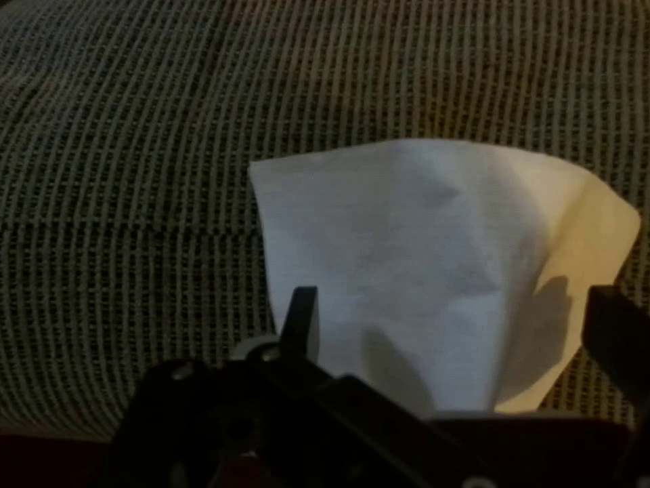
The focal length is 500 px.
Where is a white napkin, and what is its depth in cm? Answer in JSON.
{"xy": [452, 238], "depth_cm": 16.6}
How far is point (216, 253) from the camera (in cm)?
19.0
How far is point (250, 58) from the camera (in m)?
0.22
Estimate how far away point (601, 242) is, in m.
0.18
